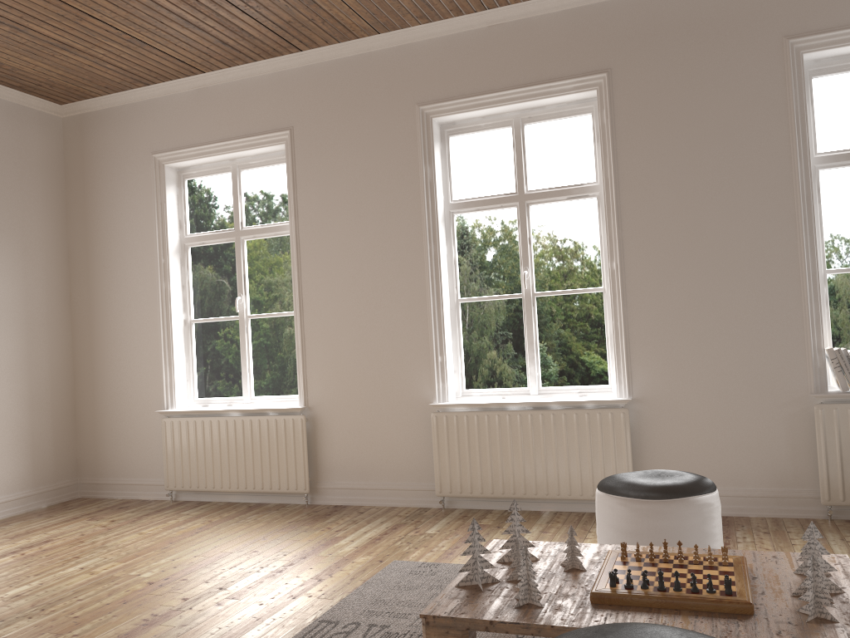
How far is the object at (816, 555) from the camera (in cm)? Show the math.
Endpoints: (812, 521), (794, 596)
Physical size ≈ 21.5 cm
Size in pixels = √((812 - 794)² + (596 - 521)²) = 77 px
Focal length ≈ 740 px
Distance = focal length · physical size / size in pixels = 740 · 21.5 / 77 = 206.6 cm
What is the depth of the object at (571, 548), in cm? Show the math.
Endpoints: (571, 526), (582, 571)
Physical size ≈ 15.2 cm
Size in pixels = √((582 - 571)² + (571 - 526)²) = 46 px
Distance = focal length · physical size / size in pixels = 740 · 15.2 / 46 = 244.5 cm
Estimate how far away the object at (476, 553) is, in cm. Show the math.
Endpoints: (473, 518), (464, 586)
Physical size ≈ 21.4 cm
Size in pixels = √((473 - 464)² + (586 - 518)²) = 69 px
Distance = focal length · physical size / size in pixels = 740 · 21.4 / 69 = 229.5 cm
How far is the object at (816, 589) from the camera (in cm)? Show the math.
Endpoints: (814, 562), (822, 618)
Physical size ≈ 14.5 cm
Size in pixels = √((822 - 814)² + (618 - 562)²) = 57 px
Distance = focal length · physical size / size in pixels = 740 · 14.5 / 57 = 188.2 cm
